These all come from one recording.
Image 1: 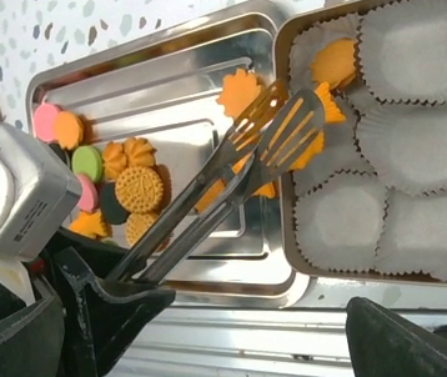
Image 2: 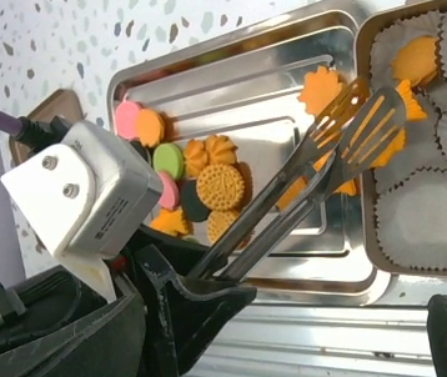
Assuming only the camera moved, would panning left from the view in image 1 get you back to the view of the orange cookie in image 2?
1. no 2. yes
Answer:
2
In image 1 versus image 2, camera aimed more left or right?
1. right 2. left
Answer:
1
